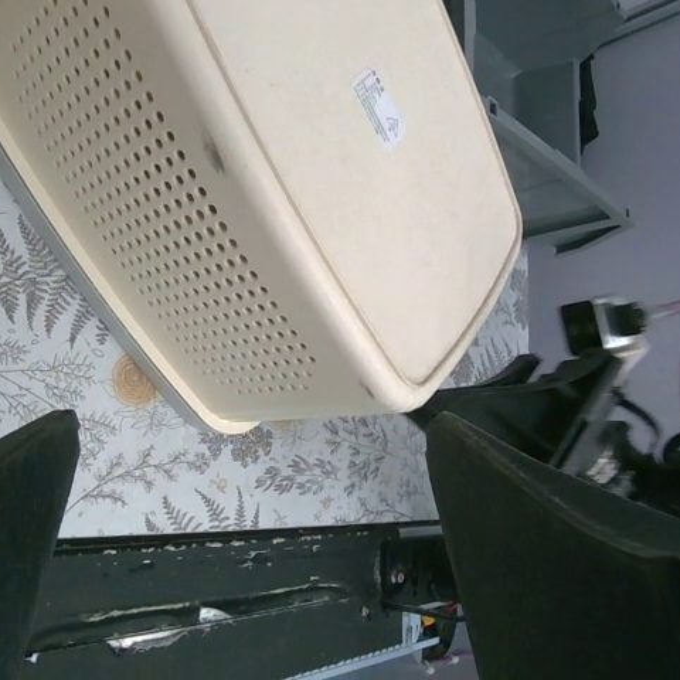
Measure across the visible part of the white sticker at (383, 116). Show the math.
Real size ≈ 4.6 cm
Edge pixels: (361, 72), (397, 144)
Size in pixels = √((397 - 361)² + (144 - 72)²) = 80 px
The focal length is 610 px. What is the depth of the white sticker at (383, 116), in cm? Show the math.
Distance from the camera = focal length × real size / size in pixels = 610 × 4.6 / 80 = 35.1 cm
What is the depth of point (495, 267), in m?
0.43
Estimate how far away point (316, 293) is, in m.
0.31
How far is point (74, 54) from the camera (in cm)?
30.7
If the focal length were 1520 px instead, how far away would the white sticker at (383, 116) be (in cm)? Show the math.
Distance from the camera = focal length × real size / size in pixels = 1520 × 4.6 / 80 = 87.4 cm
